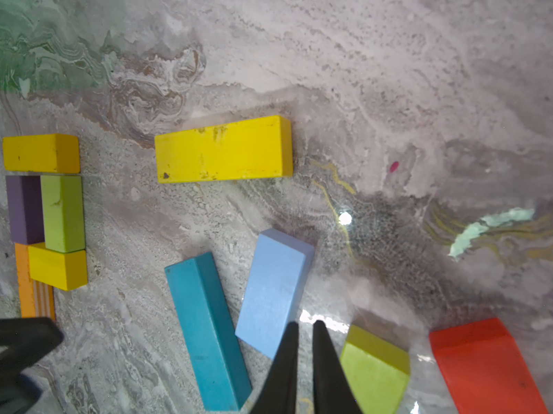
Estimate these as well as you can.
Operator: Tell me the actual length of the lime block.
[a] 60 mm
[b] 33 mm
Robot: [a] 60 mm
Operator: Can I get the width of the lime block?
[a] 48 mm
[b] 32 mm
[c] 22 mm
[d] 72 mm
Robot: [b] 32 mm
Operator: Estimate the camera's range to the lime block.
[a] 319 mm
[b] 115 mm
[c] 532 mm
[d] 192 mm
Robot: [d] 192 mm
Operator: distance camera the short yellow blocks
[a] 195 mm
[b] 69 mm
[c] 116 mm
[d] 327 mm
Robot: [a] 195 mm
